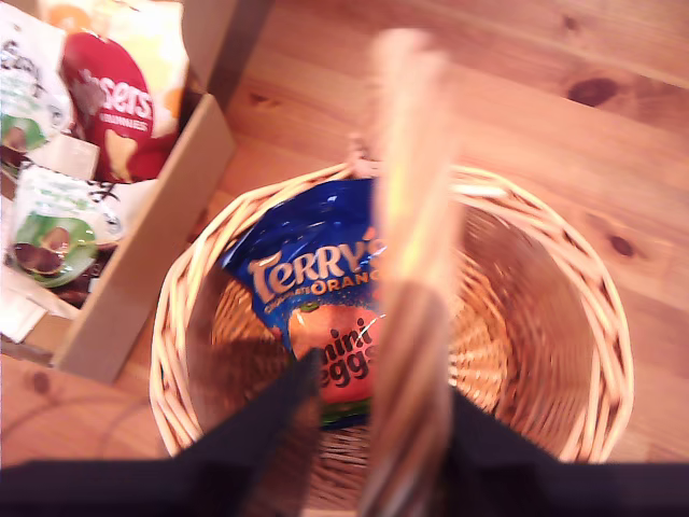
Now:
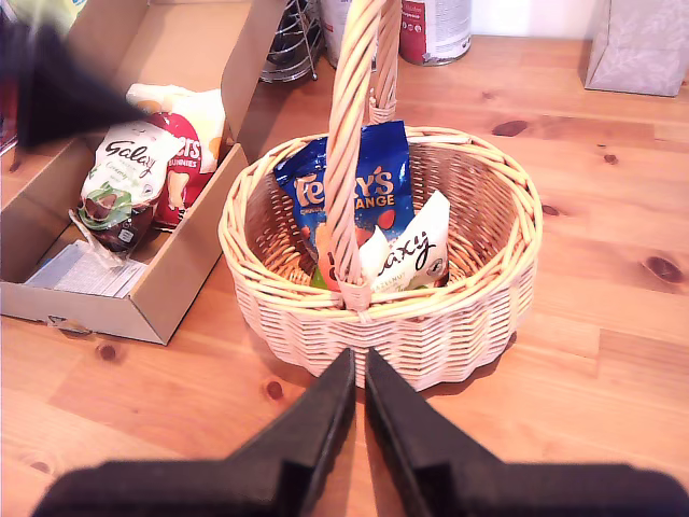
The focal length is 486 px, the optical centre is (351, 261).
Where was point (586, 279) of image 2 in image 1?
[647, 367]
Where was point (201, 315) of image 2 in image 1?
hidden
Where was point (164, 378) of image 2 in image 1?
[111, 432]
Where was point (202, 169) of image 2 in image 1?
[156, 132]
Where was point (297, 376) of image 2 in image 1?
hidden
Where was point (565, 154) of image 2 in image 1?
[659, 153]
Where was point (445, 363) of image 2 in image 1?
out of view
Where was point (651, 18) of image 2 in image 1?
out of view
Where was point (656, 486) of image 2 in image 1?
on the gripper
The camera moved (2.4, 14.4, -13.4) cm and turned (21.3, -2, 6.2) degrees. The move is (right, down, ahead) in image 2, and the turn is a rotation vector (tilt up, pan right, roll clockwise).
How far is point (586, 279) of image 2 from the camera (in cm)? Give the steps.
Match in image 1: (647, 367)
Lens distortion: small
With the camera's turn undone = (647, 367) rotated by (-21.3, 2, -6.2) degrees = (743, 546)
Shift in y = 546 - 279 = 267 px
Pixels from centre = 546 - 261 = 285 px
Depth = (focal length × move down - pixels from centre × move ahead) / shift = (486 × 14.4 - 285 × (-13.4)) / 267 = (6998.4 - (-3819)) / 267 = 10817.4 / 267 = 40.5 cm
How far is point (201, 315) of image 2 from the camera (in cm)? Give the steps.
Match in image 1: hidden, so can't triangulate
Depth by eye ≈ 43.5 cm
